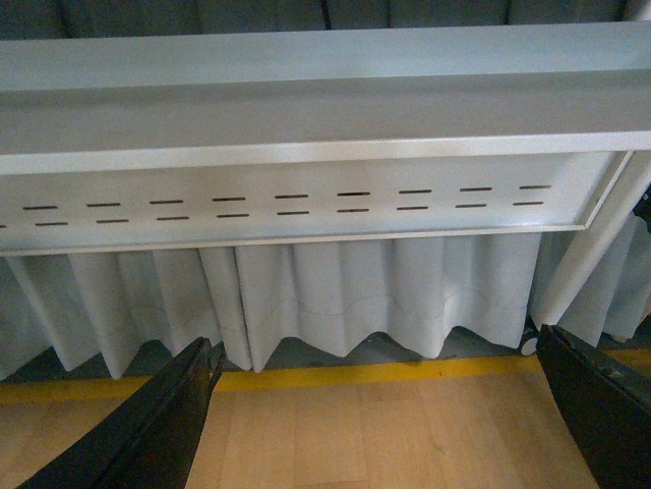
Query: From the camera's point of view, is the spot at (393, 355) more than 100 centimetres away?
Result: no
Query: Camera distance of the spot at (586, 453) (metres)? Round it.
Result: 0.08 metres
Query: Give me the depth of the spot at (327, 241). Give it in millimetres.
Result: 671 millimetres
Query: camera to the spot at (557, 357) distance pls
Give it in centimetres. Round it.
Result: 9 centimetres
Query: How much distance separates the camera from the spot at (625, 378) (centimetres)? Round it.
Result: 7 centimetres
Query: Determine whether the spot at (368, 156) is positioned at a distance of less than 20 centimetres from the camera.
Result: no
